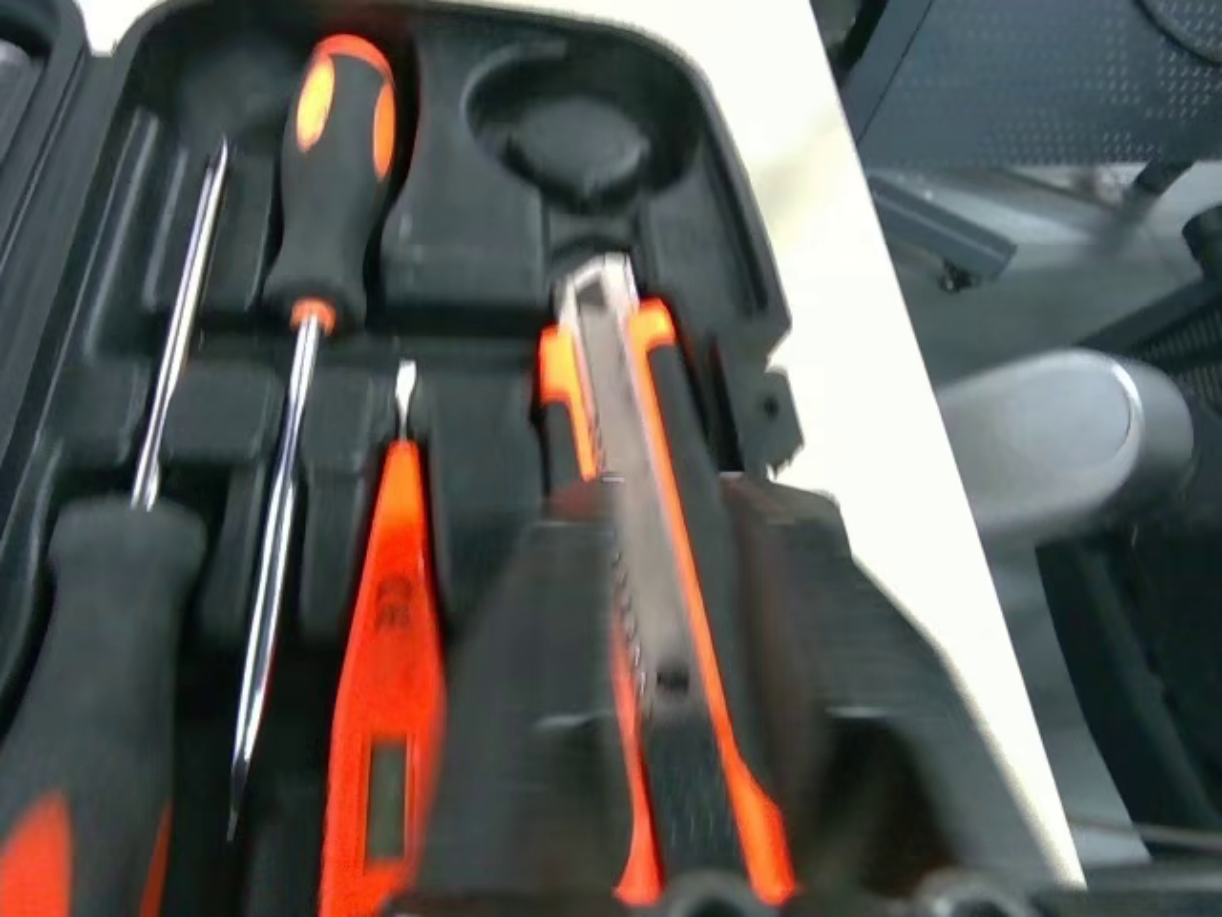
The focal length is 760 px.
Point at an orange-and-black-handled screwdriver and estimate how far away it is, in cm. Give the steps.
Pixel: (392, 682)
Edge pixels: (349, 637), (440, 647)
Span in the image = sqrt((440 - 349)^2 + (647 - 637)^2) = 92 px
Real span: about 1.5 cm
Depth = focal length * real span / span in the image = 760 * 1.5 / 92 = 12.4 cm
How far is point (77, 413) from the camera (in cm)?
13.0
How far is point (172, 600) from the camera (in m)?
0.12
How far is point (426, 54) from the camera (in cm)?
18.9
